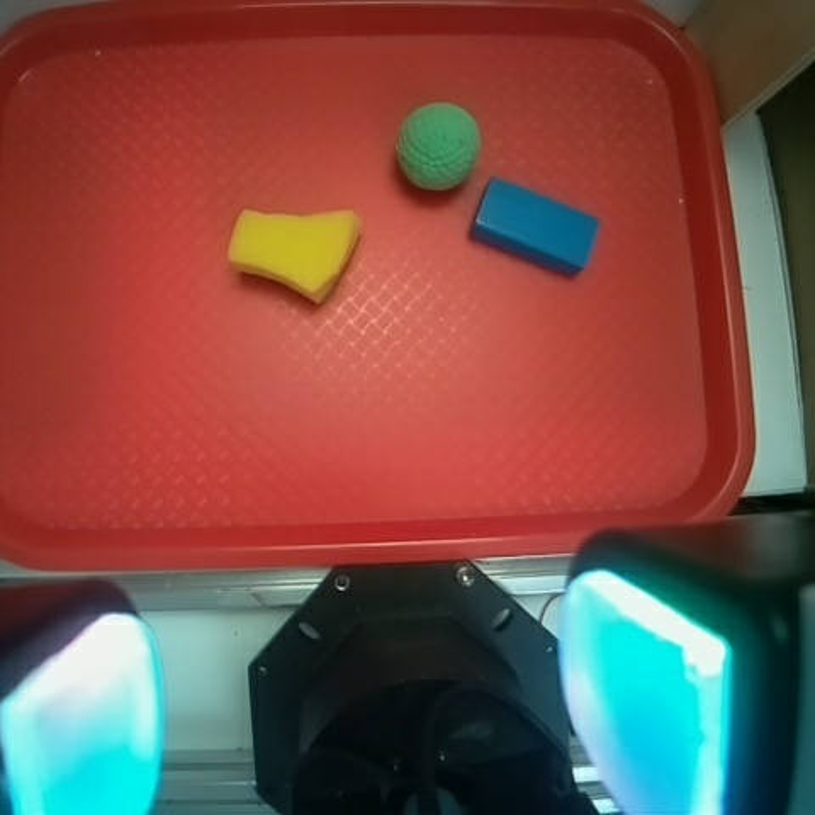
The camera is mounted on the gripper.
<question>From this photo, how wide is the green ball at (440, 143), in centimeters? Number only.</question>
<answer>4.2</answer>
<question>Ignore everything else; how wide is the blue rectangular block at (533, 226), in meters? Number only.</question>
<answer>0.033</answer>
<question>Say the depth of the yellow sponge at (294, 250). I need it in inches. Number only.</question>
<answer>10.6</answer>
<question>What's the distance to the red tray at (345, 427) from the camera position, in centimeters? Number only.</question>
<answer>29.4</answer>
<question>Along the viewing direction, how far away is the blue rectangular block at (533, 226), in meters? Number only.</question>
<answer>0.285</answer>
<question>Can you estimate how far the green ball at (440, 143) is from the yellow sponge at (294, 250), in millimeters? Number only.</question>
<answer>87</answer>
